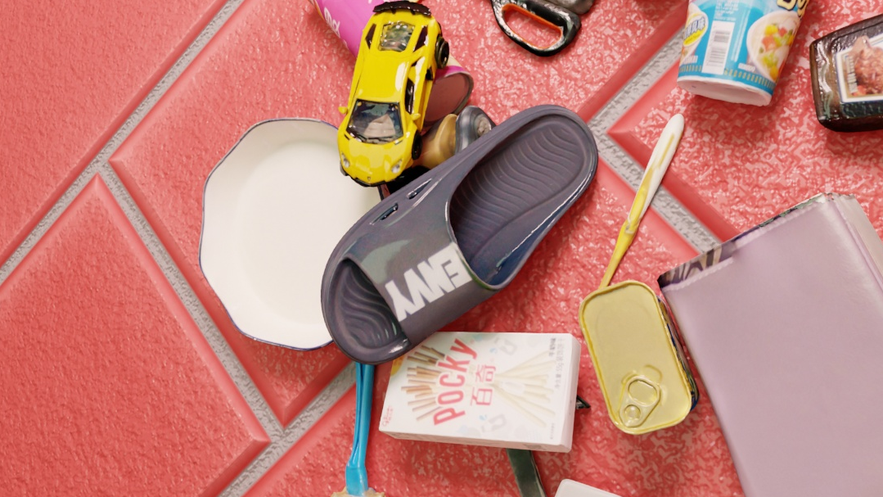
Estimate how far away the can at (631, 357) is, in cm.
54.9
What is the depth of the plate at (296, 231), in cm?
66.9
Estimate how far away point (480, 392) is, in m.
0.577
